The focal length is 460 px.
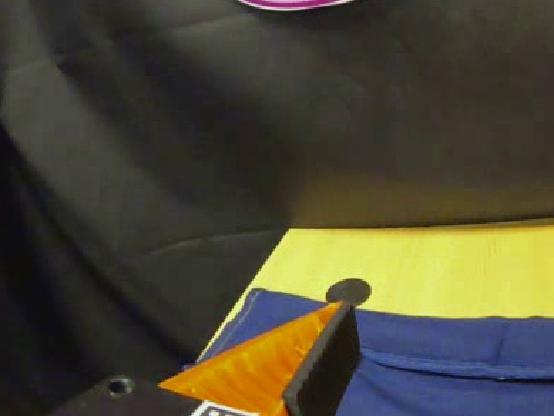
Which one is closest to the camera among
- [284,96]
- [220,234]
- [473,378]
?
[473,378]

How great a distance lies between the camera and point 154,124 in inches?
23.36

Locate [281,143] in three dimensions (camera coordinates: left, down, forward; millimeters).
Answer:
(-4, -85, 536)

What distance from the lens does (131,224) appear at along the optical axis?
728mm

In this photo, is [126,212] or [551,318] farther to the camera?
[126,212]

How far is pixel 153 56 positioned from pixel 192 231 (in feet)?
0.986

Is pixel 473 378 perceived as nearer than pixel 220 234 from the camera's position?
Yes

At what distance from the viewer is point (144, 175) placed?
0.659 meters

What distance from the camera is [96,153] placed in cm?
66.0

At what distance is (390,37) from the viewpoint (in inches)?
15.24

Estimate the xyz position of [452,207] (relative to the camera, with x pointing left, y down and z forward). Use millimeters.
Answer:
(-203, 2, 505)

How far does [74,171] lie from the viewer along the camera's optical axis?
2.266ft

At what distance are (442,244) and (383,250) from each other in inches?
2.90

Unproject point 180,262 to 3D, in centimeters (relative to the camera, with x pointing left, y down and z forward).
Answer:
(16.8, 10.7, 75.9)

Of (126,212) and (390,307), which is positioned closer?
(390,307)

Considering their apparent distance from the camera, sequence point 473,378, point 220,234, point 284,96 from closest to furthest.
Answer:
point 473,378
point 284,96
point 220,234

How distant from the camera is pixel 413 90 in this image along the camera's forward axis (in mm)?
417

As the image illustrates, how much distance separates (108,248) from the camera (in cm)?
78.0

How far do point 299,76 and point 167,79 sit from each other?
0.180 metres

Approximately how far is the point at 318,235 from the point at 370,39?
1.075 feet

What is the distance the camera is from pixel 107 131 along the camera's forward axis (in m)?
0.630

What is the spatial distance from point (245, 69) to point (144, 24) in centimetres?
14.9

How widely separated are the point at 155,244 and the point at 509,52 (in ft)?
2.016
